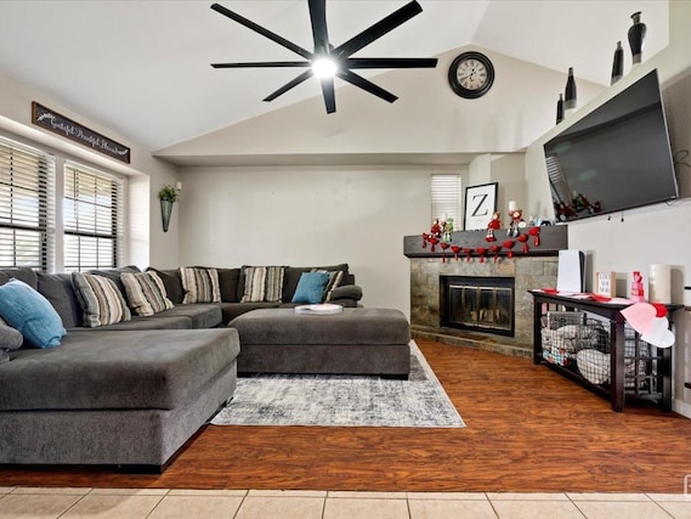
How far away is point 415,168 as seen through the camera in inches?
199

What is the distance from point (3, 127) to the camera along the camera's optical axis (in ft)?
9.99

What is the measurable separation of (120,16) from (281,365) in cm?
281

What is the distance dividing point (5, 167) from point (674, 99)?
195 inches

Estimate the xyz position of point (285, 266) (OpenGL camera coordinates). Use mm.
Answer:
(-764, -95, -4803)

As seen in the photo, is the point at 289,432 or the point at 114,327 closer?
the point at 289,432

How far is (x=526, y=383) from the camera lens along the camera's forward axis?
2841 millimetres

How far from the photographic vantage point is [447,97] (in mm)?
4500

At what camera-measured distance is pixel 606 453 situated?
1.79 metres

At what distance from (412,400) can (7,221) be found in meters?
3.50

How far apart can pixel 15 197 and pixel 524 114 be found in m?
5.22

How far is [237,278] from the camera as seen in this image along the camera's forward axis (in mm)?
4638

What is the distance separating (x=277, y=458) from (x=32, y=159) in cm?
347

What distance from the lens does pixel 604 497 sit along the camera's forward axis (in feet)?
4.80

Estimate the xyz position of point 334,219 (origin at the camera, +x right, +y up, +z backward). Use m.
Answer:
(-0.14, 0.55, -5.11)

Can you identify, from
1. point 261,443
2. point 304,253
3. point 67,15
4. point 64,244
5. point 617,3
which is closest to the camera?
point 261,443

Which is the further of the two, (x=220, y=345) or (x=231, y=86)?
(x=231, y=86)

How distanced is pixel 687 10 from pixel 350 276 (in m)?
3.60

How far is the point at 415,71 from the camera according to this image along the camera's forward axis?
4.54 metres

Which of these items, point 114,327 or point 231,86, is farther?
point 231,86

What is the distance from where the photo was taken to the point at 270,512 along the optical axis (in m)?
1.41

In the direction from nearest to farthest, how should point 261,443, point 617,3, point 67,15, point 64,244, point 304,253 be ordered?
point 261,443, point 67,15, point 617,3, point 64,244, point 304,253

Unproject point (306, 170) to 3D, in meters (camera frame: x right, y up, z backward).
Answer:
(-0.53, 1.23, -5.13)
